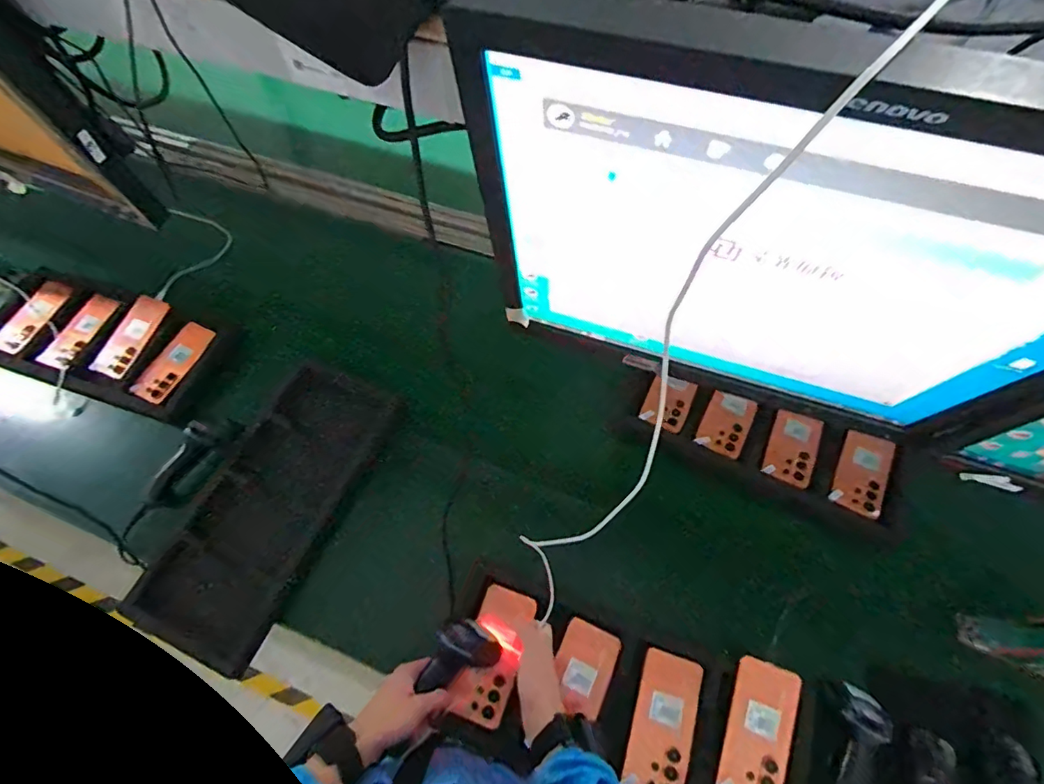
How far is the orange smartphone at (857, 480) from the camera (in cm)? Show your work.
Edges: (873, 436), (852, 512)
True size across the view ≈ 13.5 cm
Size in pixels = √((873 - 852)² + (512 - 436)²) = 79 px
Focal length ≈ 510 px
Distance = focal length × true size / size in pixels = 510 × 13.5 / 79 = 87.2 cm
